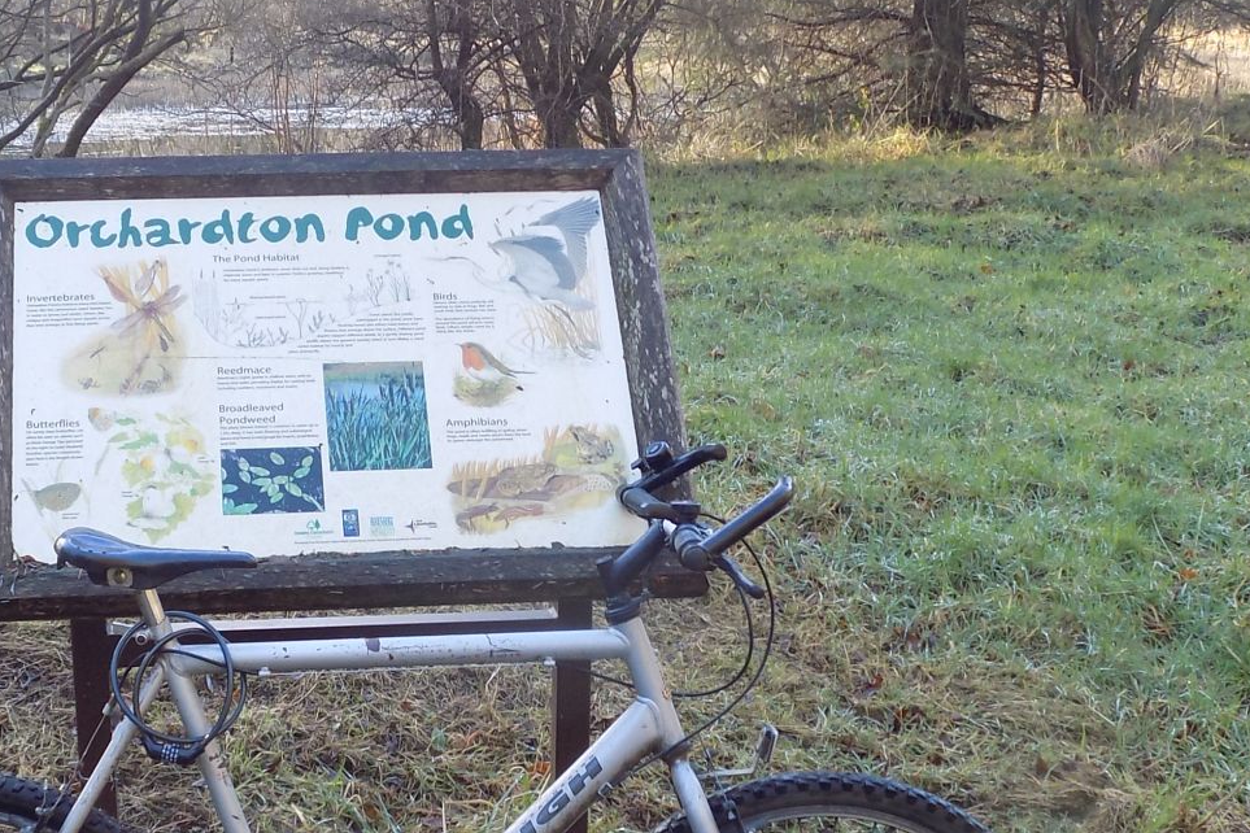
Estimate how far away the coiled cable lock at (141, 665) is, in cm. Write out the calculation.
Edges: (135, 625), (219, 738)
Actual size: about 21.7 cm
Size in the image = sqrt((219 - 135)^2 + (738 - 625)^2) = 141 px
Focal length: about 1670 px
Depth = focal length * actual size / size in the image = 1670 * 21.7 / 141 = 257.0 cm
